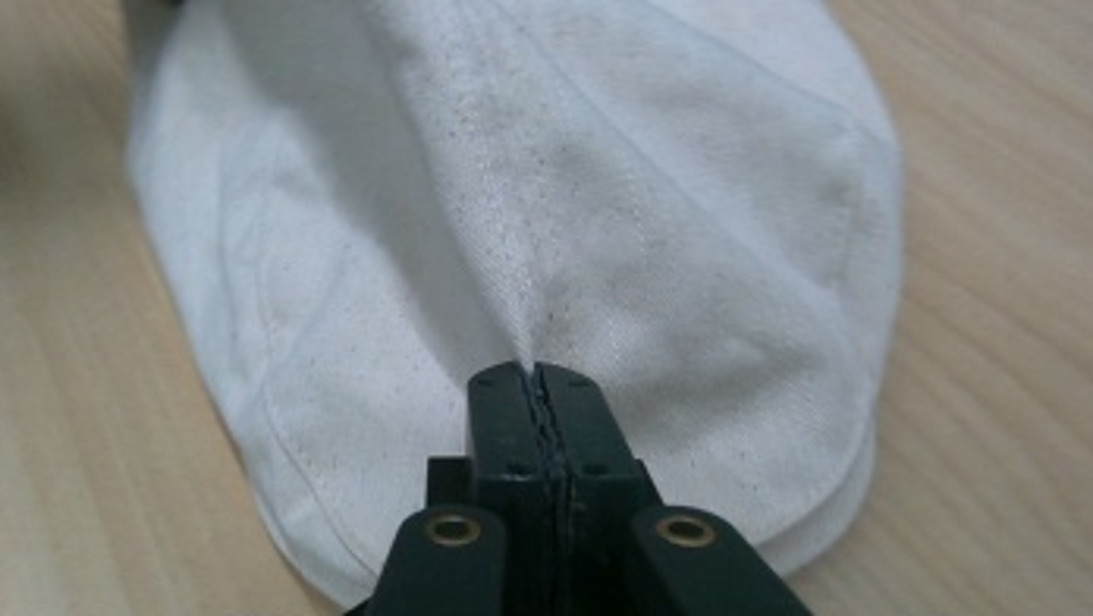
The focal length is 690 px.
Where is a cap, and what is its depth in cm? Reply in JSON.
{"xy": [557, 202], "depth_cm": 12.5}
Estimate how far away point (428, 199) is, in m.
0.14
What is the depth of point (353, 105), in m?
0.16
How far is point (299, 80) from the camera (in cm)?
17.1
